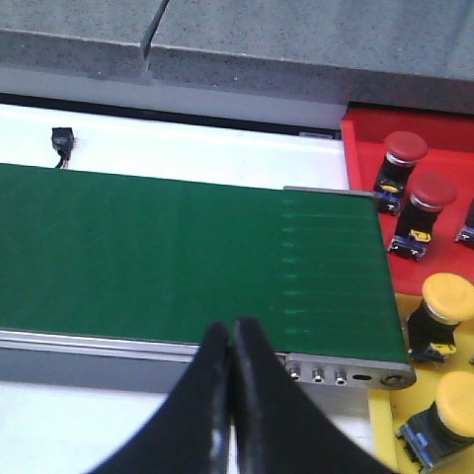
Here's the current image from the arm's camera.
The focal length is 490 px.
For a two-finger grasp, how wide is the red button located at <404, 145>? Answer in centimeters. 3.7 cm
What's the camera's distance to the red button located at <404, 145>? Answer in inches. 17.1 in
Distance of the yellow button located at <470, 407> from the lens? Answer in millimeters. 273 mm
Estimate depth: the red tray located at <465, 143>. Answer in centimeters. 54.9 cm
